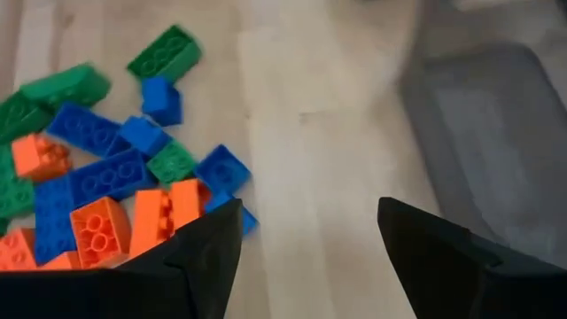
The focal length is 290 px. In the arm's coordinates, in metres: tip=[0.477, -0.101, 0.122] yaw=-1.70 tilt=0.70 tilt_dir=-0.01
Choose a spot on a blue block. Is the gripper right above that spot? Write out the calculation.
Blue block: pixel (162, 107)
Going straight down, the gripper lands at: (312, 235)
Offset right in the picture ≈ -0.120 m
Offset up in the picture ≈ 0.099 m
Picture right, in the arm's axes = (cos(yaw), sin(yaw)) = (cos(-1.70), sin(-1.70)) = (-0.129, -0.992)
Picture up, in the arm's axes = (-sin(yaw), cos(yaw)) = (0.992, -0.129)
Move = offset right * picture right + offset up * picture up = -0.120 * (-0.129, -0.992) + 0.099 * (0.992, -0.129) = (0.114, 0.106) m
Target = tip + move = (0.477, -0.101) + (0.114, 0.106) = (0.591, 0.005) m
Length of the move = sqrt(0.114^2 + 0.106^2) = 0.156 m
Lined up (within 0.02 m)? 0.156 >= 0.02, so no
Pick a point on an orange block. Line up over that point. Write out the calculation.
Orange block: pixel (42, 163)
Going straight down, the gripper lands at: (312, 235)
Offset right in the picture ≈ -0.217 m
Offset up in the picture ≈ 0.055 m
Picture right, in the arm's axes = (cos(yaw), sin(yaw)) = (cos(-1.70), sin(-1.70)) = (-0.129, -0.992)
Picture up, in the arm's axes = (-sin(yaw), cos(yaw)) = (0.992, -0.129)
Move = offset right * picture right + offset up * picture up = -0.217 * (-0.129, -0.992) + 0.055 * (0.992, -0.129) = (0.083, 0.208) m
Target = tip + move = (0.477, -0.101) + (0.083, 0.208) = (0.560, 0.107) m
Length of the move = sqrt(0.083^2 + 0.208^2) = 0.224 m
Lined up before moving (within 0.02 m)? 0.224 >= 0.02, so no
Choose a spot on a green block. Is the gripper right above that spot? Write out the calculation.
Green block: pixel (172, 54)
Going straight down, the gripper lands at: (312, 235)
Offset right in the picture ≈ -0.125 m
Offset up in the picture ≈ 0.160 m
Picture right, in the arm's axes = (cos(yaw), sin(yaw)) = (cos(-1.70), sin(-1.70)) = (-0.129, -0.992)
Picture up, in the arm's axes = (-sin(yaw), cos(yaw)) = (0.992, -0.129)
Move = offset right * picture right + offset up * picture up = -0.125 * (-0.129, -0.992) + 0.160 * (0.992, -0.129) = (0.175, 0.103) m
Target = tip + move = (0.477, -0.101) + (0.175, 0.103) = (0.652, 0.002) m
Length of the move = sqrt(0.175^2 + 0.103^2) = 0.203 m
Lined up (within 0.02 m)? 0.203 >= 0.02, so no
